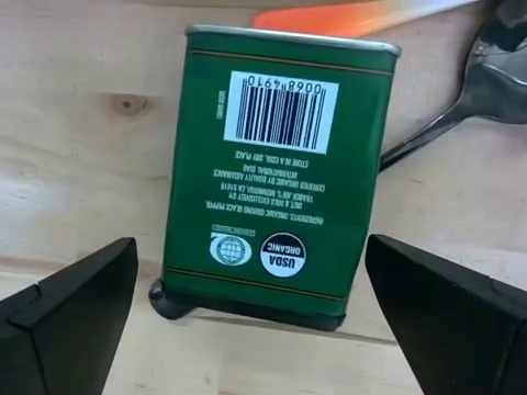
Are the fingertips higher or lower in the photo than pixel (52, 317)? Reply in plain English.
The fingertips are higher in the photo.
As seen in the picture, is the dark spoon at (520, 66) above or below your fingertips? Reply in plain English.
In the picture, the dark spoon at (520, 66) is above the fingertips.
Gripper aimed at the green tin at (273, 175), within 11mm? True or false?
false
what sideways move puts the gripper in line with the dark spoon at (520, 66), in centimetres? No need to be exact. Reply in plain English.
To line the gripper up with the dark spoon at (520, 66), it needs to move 8cm to the right.
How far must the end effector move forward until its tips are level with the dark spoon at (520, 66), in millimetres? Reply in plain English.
Along the gripper's pointing direction, the dark spoon at (520, 66) lies ahead of the fingertips by 17mm.
